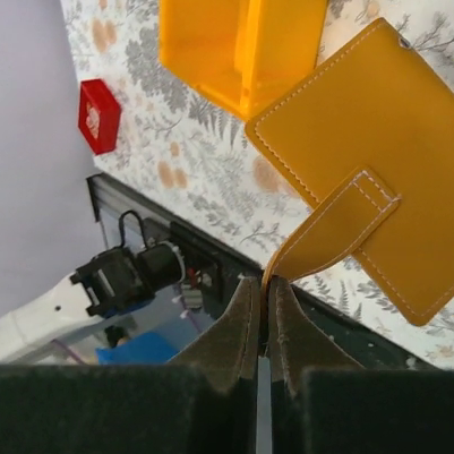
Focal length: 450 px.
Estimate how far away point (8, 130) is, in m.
0.723
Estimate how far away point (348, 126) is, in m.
0.178
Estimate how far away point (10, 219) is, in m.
0.771
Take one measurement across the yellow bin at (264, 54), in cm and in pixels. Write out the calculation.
Actual size ≈ 13.3 cm
Opposite edges: (160, 36), (319, 36)
Size in the image = 319 - 160 = 159 px
